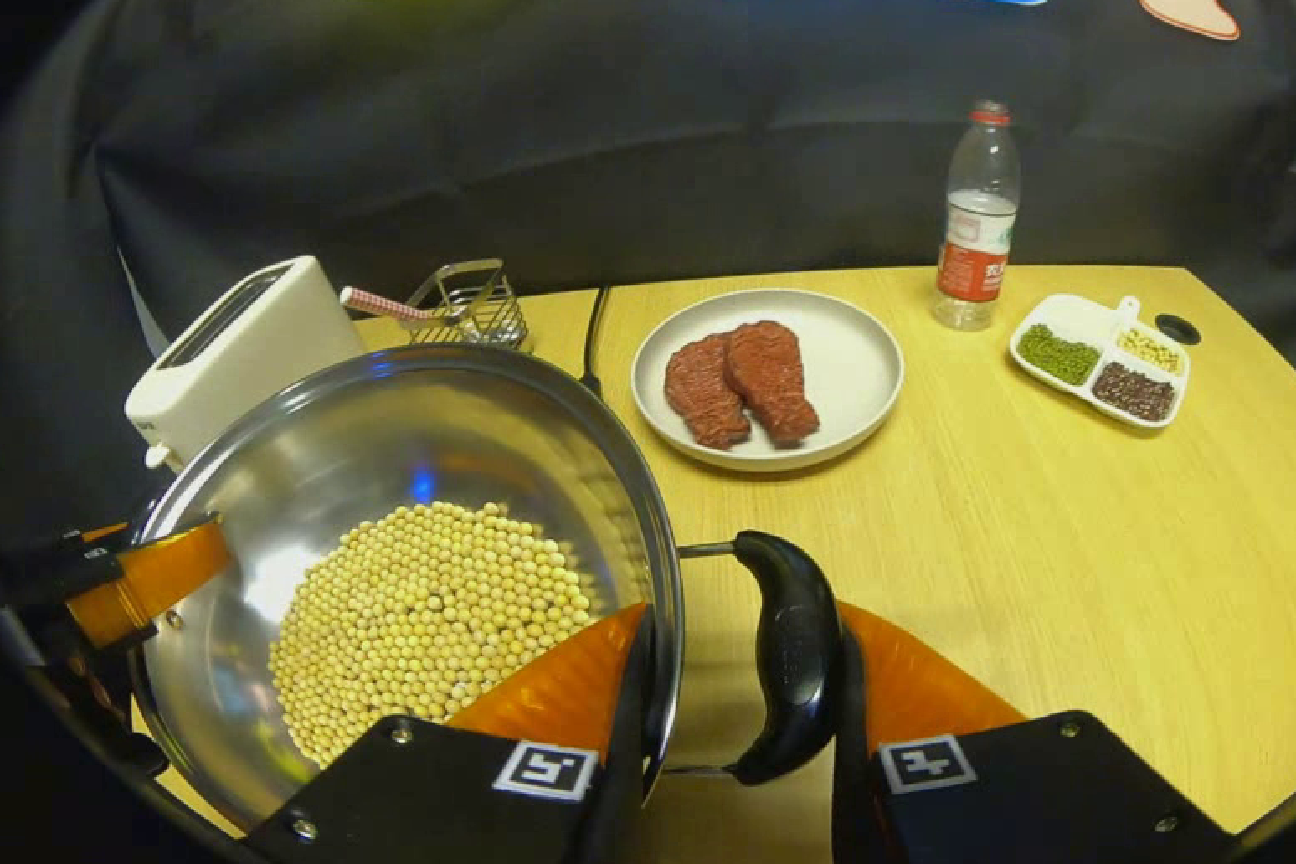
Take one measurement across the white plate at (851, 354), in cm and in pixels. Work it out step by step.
Real span ≈ 20.3 cm
Edges: (632, 380), (901, 380)
Span in the image = 901 - 632 = 269 px
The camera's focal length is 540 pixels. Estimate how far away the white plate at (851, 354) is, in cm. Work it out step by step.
Depth = focal length · real span / span in the image = 540 · 20.3 / 269 = 40.8 cm
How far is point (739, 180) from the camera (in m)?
0.501
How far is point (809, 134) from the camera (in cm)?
46.8
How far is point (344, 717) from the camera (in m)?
0.135
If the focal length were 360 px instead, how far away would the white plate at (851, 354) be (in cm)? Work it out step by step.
Depth = focal length · real span / span in the image = 360 · 20.3 / 269 = 27.2 cm
